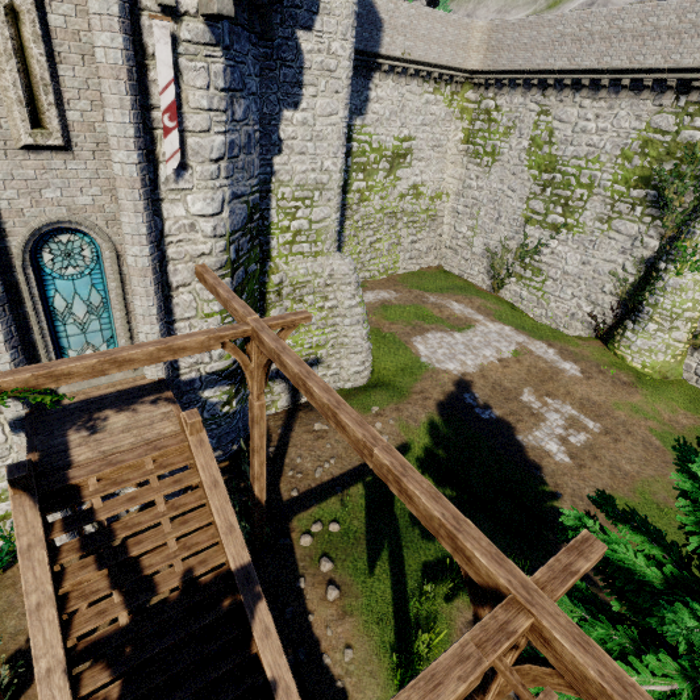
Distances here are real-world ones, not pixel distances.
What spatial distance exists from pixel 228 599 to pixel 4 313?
23.1 feet

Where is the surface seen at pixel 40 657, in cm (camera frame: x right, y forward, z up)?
(-461, 637, -453)

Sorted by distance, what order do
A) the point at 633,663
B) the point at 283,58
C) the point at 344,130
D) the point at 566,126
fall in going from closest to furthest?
1. the point at 633,663
2. the point at 283,58
3. the point at 344,130
4. the point at 566,126

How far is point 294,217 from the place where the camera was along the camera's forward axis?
15.2 m

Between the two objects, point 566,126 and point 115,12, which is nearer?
point 115,12

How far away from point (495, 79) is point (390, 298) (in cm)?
1520

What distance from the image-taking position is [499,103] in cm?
2600

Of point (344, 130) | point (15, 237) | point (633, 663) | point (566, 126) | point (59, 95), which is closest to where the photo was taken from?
point (633, 663)

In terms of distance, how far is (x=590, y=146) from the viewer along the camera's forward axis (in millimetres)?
22652

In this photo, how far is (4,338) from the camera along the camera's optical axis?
325 inches

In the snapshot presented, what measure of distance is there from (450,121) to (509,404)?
19.9 m

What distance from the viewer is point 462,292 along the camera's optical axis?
2809 cm

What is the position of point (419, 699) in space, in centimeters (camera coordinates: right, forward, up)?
(51, 335, -259)

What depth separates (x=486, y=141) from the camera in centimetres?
2739

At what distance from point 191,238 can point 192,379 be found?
4.13 meters

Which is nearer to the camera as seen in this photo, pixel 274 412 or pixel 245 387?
pixel 245 387

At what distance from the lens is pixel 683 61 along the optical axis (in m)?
18.4

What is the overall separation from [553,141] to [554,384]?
14212 mm

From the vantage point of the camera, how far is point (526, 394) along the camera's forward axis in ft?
66.4

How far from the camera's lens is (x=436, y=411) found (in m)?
18.1

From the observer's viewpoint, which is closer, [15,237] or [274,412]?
[15,237]

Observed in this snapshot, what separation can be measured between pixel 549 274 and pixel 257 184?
20.7 metres

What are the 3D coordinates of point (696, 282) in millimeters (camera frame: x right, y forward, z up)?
(16084, 20077, 3226)
